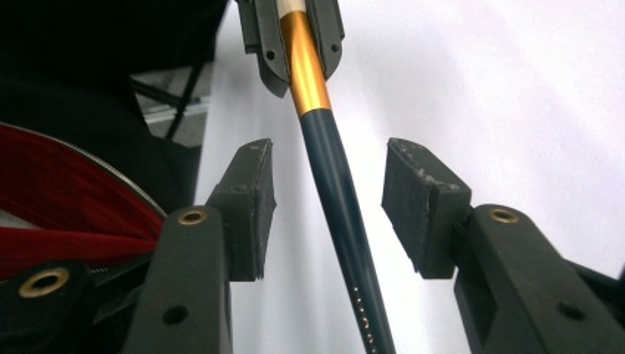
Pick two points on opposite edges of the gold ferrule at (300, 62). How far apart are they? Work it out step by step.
Physical size ≈ 1.0 cm
Edges: (289, 65), (318, 58)
Size in pixels = √((318 - 289)² + (65 - 58)²) = 30 px
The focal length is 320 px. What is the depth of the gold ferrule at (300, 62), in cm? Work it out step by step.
Distance from the camera = focal length · physical size / size in pixels = 320 · 1.0 / 30 = 10.7 cm
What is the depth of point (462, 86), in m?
0.263
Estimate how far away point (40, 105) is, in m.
0.254
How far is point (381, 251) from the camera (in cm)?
19.7
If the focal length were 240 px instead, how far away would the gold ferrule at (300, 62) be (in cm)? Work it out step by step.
Distance from the camera = focal length · physical size / size in pixels = 240 · 1.0 / 30 = 8.0 cm
